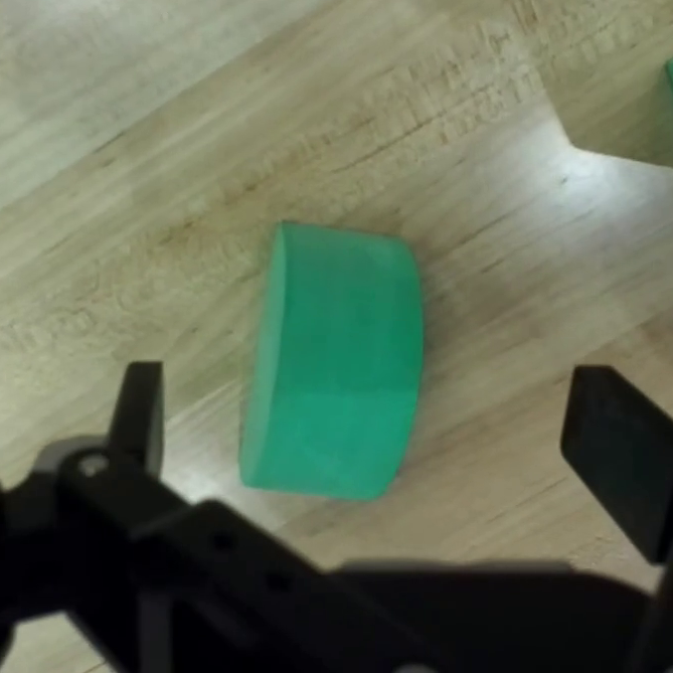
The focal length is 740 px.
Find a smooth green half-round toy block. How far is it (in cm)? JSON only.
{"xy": [343, 366], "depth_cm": 18.4}
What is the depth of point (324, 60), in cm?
22.0
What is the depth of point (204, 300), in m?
0.241
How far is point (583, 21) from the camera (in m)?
0.213
